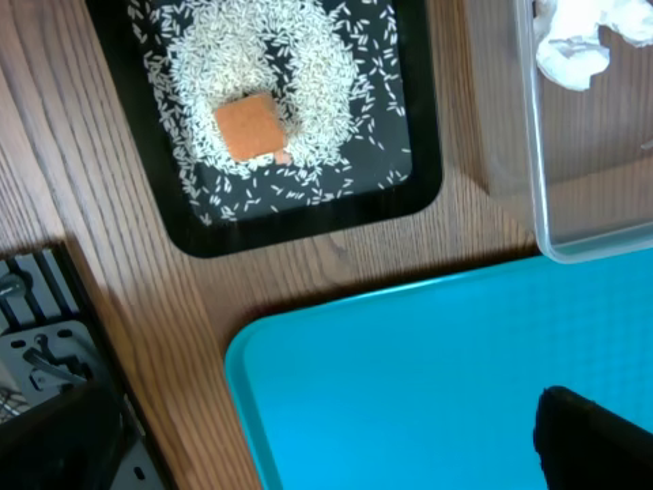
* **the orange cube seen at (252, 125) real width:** 36 millimeters
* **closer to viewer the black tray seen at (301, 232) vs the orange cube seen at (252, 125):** The orange cube
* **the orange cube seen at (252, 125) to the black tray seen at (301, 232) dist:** 84 millimeters
